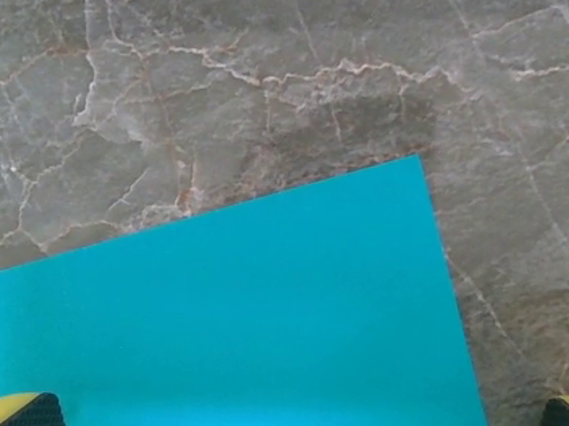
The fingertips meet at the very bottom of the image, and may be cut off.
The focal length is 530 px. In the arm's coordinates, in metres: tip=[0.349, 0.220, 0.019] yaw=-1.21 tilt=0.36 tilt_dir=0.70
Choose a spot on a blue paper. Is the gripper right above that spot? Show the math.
Blue paper: pixel (257, 364)
Spot straight below the gripper: (301, 411)
Error right in the image ≈ -0.007 m
Error up in the image ≈ 0.009 m
Image right, in the arm's axes = (cos(yaw), sin(yaw)) = (cos(-1.21), sin(-1.21)) = (0.353, -0.936)
Image up, in the arm's axes = (-sin(yaw), cos(yaw)) = (0.936, 0.353)
Move = error right * image right + error up * image up = -0.007 * (0.353, -0.936) + 0.009 * (0.936, 0.353) = (0.006, 0.010) m
Goal = tip + move = (0.349, 0.220) + (0.006, 0.010) = (0.355, 0.230) m
Distance to move = sqrt(0.006^2 + 0.010^2) = 0.012 m
Lined up (within 0.02 m)? 0.012 < 0.02, so yes
